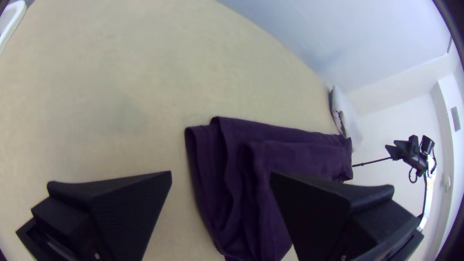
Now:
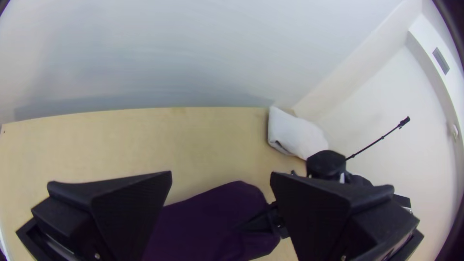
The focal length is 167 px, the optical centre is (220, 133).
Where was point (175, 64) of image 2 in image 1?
[287, 12]
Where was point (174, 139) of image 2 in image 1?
[287, 67]
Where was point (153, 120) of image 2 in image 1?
[272, 43]
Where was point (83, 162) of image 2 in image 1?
[211, 34]
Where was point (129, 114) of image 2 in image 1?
[253, 25]
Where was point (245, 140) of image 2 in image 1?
[321, 100]
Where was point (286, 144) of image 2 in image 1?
[345, 118]
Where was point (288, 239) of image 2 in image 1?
hidden
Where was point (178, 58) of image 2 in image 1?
[293, 8]
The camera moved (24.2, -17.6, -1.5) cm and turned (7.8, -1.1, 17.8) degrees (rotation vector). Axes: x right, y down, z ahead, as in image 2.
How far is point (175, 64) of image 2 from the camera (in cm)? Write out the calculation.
Same point in image 1: (287, 12)
Lens distortion: too large to triangulate
Depth by eye ≈ 47.2 cm
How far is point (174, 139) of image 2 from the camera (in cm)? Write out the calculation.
Same point in image 1: (287, 67)
Lens distortion: too large to triangulate
Depth by eye ≈ 41.0 cm
